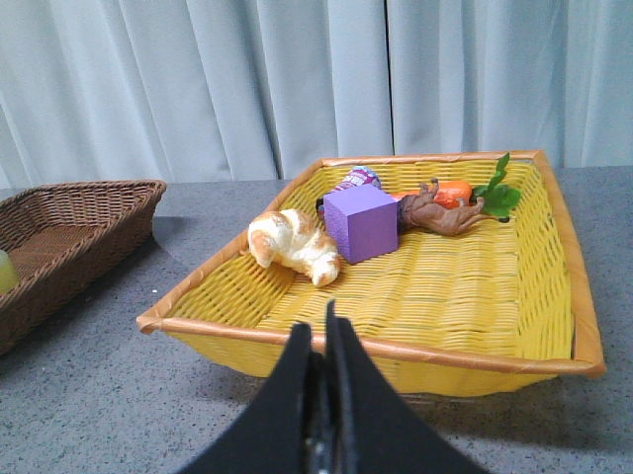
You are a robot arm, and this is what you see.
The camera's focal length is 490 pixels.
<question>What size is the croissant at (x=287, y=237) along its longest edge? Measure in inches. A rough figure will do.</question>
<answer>4</answer>
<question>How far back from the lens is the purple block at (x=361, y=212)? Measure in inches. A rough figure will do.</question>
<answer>19</answer>
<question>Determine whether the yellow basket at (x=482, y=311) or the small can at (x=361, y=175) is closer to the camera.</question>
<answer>yellow basket</answer>
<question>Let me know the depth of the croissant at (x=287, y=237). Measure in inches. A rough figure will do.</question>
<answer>18</answer>
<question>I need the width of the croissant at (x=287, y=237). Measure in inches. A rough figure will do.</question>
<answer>2</answer>
